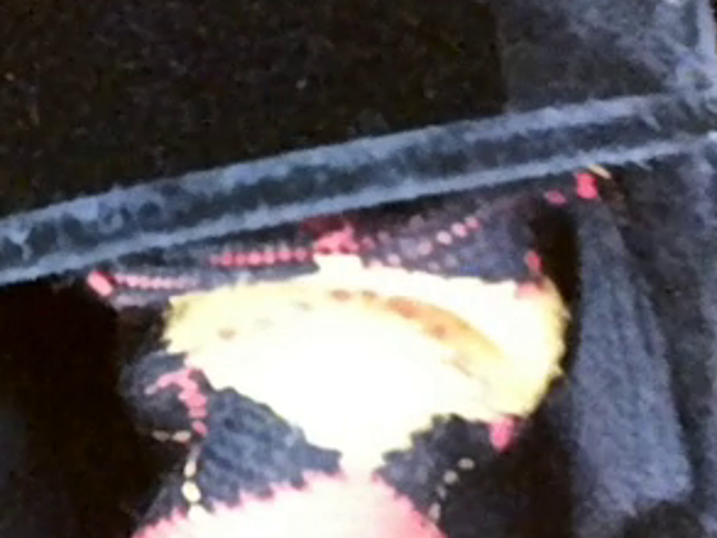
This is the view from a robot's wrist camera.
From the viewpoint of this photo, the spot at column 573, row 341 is 8 centimetres away.
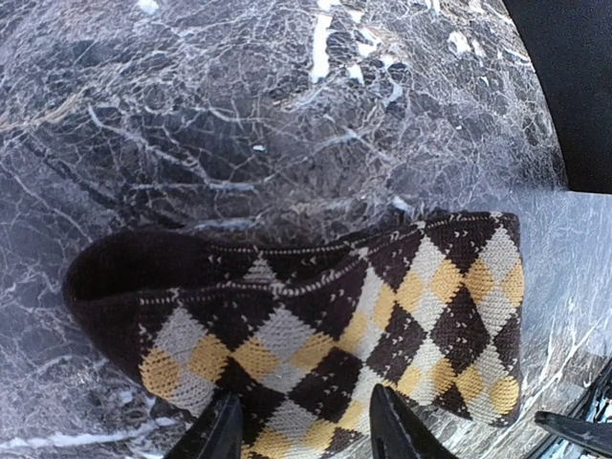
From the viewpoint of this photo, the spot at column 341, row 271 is 8 centimetres away.
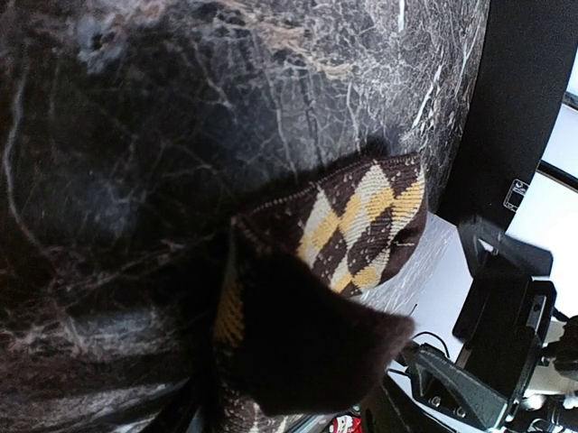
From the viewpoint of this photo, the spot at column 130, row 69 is 4 centimetres away.
